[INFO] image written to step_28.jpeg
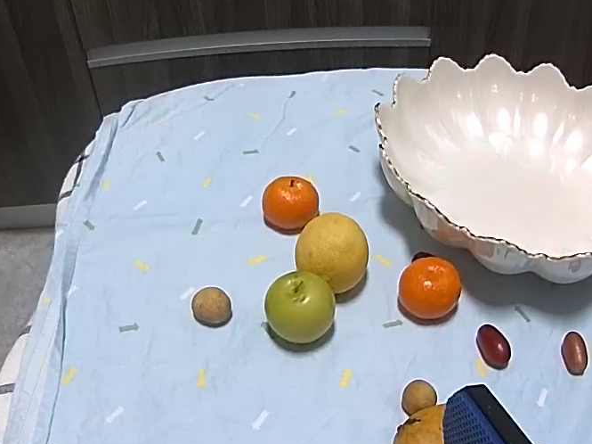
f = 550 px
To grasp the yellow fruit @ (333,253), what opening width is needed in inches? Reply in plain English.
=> My estimate is 2.2 in.
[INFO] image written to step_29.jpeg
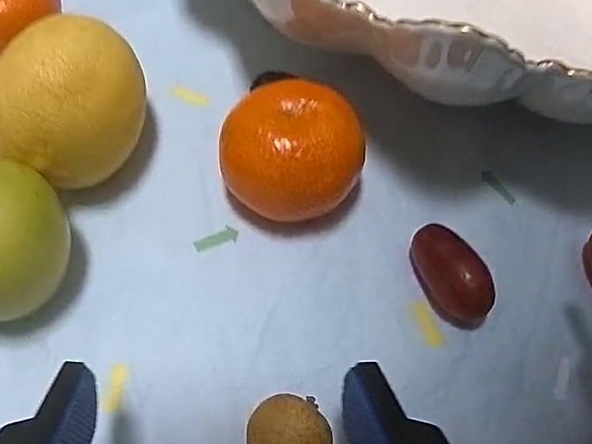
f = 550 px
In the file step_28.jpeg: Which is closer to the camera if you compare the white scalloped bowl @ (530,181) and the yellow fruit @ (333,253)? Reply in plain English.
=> It looks like the yellow fruit is nearer.
